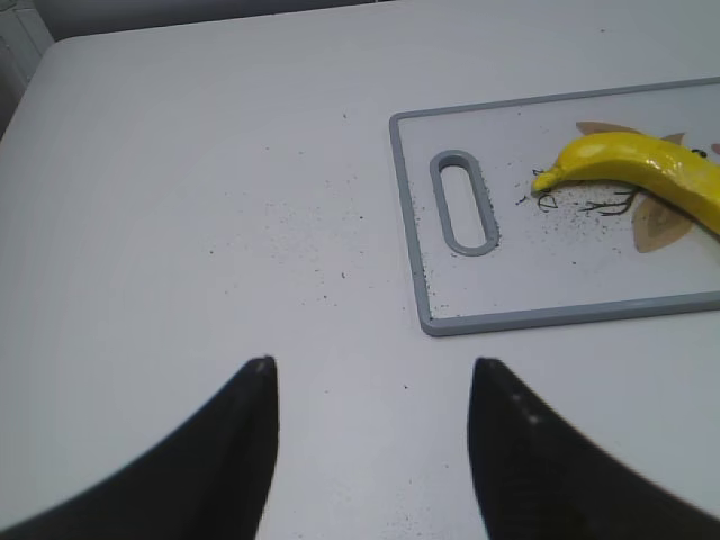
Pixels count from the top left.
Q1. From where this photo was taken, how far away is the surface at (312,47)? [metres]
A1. 0.588m

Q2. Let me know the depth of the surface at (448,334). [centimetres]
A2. 36.8cm

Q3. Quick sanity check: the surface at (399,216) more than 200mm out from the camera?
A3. Yes

